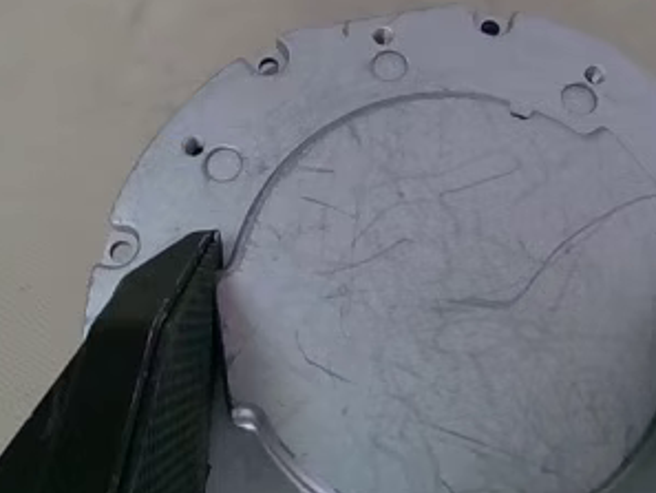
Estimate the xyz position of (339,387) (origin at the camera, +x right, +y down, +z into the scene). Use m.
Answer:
(0.001, 0.015, 0.098)

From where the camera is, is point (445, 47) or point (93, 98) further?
point (93, 98)

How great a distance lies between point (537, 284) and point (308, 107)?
0.04 meters

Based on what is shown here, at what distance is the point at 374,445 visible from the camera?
96 mm

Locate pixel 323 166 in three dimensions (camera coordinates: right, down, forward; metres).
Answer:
(0.000, -0.010, 0.106)

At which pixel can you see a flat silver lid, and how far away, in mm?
[436,368], 98 mm

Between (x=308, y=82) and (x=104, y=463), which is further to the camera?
(x=308, y=82)

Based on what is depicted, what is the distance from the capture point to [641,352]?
3.88 inches

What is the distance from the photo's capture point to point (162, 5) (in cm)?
17.7

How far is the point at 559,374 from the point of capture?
9.7cm

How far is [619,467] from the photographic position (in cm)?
9.5

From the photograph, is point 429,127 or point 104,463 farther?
point 429,127

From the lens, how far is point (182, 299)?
90mm

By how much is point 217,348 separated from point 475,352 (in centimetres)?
2.9

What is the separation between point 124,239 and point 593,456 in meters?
0.06

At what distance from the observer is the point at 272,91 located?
0.369 ft

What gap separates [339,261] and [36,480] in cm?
4.2

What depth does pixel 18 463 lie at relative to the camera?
0.240ft
